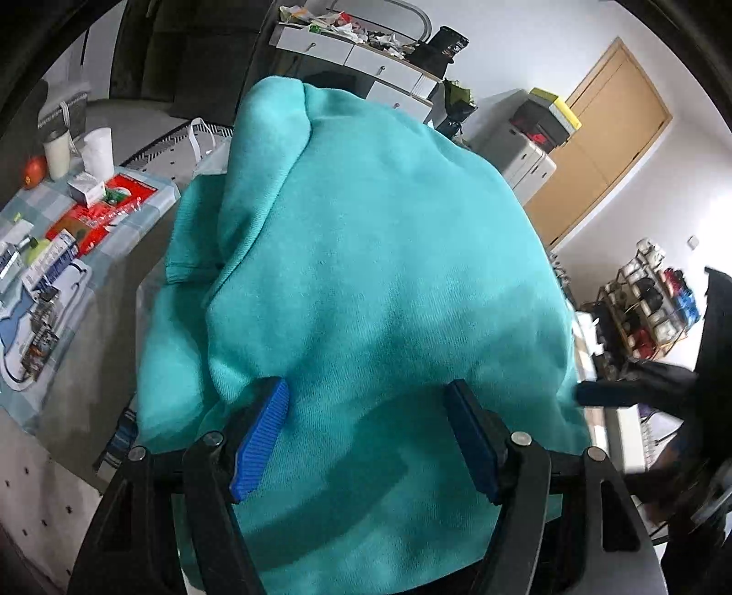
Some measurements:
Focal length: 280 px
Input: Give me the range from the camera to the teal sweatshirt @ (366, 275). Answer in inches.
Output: 4.3
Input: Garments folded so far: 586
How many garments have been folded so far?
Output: 586 garments.
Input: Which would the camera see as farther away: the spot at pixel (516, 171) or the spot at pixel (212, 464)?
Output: spot at pixel (516, 171)
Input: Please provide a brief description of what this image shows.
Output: A large piece of teal fabric is in front of a black gripper with blue pads, in a cluttered room with a checked tablecloth on the left, a white desk with drawers, a wooden door and a shoe rack in the background.
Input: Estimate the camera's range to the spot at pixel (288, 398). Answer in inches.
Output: 4.0
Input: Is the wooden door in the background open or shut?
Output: The wooden door appears to be shut.
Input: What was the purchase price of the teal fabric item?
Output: The price of the teal fabric item cannot be determined from the photo.
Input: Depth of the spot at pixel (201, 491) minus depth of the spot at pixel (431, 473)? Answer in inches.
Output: -1.8
